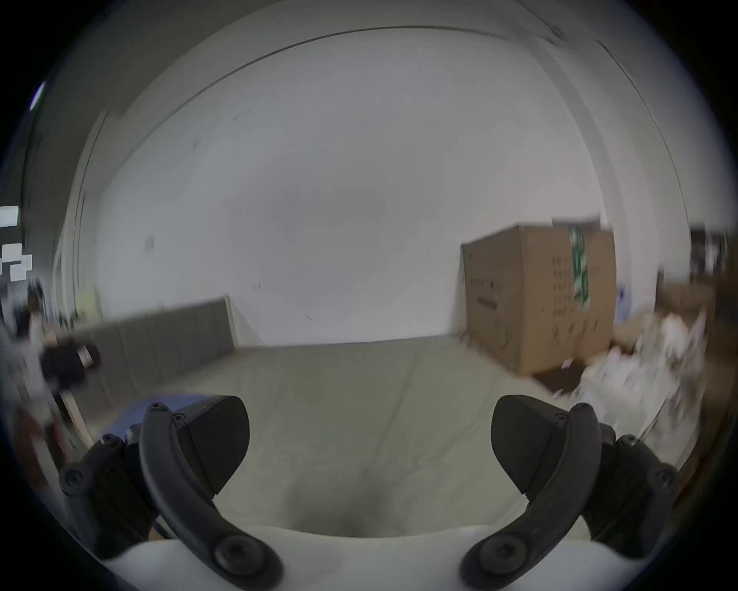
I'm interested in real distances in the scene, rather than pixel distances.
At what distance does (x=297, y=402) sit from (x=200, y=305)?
95.5 cm

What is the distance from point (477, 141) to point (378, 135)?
0.624m

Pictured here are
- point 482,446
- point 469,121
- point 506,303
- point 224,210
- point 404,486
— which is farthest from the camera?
point 224,210

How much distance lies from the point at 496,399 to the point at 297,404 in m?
0.581

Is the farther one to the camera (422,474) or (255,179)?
(255,179)

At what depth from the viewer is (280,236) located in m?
1.209

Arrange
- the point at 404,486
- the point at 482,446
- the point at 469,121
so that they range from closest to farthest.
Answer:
the point at 404,486, the point at 482,446, the point at 469,121

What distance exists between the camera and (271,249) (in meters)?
1.222

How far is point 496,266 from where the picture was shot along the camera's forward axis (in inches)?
27.73

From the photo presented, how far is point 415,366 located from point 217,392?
2.472 ft

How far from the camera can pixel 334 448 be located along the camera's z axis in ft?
1.334

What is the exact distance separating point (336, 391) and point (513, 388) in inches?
22.07

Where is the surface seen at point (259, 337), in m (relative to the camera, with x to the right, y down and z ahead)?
(-0.712, 0.270, 1.296)

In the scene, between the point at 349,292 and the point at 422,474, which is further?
the point at 349,292

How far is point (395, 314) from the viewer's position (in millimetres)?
1221

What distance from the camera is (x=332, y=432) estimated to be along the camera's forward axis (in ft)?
1.513

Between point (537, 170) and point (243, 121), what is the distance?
2.135m

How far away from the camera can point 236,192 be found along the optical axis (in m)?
1.187

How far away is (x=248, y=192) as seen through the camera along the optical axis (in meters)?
1.184

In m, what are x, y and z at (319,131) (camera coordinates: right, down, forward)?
(-0.311, -1.036, 1.104)

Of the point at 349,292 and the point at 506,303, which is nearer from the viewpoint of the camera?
the point at 506,303

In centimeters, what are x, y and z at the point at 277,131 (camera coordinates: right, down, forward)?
(-61.6, -110.4, 111.7)

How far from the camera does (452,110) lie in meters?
1.016
